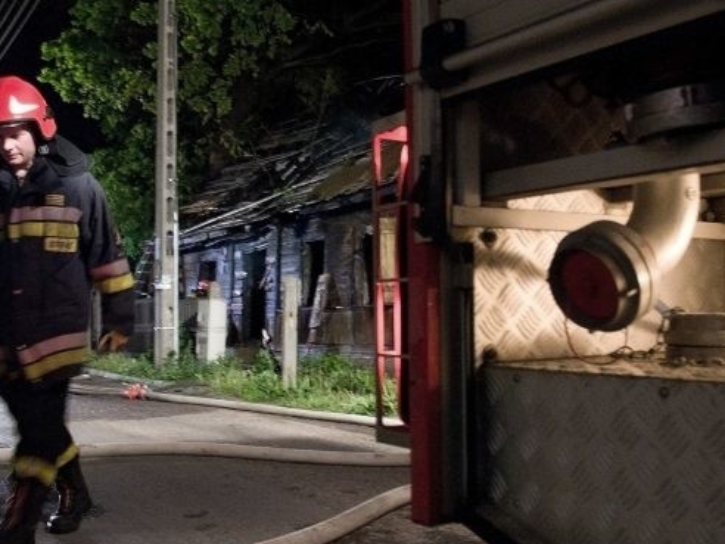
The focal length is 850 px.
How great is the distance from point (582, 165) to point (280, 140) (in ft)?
62.4

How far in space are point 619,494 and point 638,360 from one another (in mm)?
796

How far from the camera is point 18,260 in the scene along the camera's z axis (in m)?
3.77

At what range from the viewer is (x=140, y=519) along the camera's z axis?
4.46m

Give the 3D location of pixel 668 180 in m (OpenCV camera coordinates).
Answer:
(0.95, -0.28, 2.65)

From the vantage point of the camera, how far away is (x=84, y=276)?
4.01 metres

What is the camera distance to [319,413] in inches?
345

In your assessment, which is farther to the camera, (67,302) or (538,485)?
(67,302)

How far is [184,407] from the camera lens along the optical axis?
10161 millimetres

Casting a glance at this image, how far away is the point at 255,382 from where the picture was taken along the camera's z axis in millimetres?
11738

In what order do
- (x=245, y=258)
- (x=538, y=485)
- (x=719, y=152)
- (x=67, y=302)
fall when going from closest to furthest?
(x=719, y=152), (x=538, y=485), (x=67, y=302), (x=245, y=258)

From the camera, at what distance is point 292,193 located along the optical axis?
17102 millimetres

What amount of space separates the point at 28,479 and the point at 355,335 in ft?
38.6

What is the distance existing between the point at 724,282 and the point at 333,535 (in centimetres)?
205

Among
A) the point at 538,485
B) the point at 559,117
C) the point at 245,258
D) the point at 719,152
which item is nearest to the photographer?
the point at 719,152

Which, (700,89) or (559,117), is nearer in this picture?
(700,89)

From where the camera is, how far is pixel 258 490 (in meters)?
5.17

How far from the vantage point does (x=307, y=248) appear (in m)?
17.2

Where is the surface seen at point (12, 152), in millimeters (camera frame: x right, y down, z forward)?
(-1597, -543, 3870)

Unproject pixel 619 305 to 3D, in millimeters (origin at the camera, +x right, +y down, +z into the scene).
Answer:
(713, 95, 2357)

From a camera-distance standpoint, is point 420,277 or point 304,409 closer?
point 420,277

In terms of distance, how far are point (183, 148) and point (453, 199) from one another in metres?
19.5

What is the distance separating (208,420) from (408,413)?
636 cm
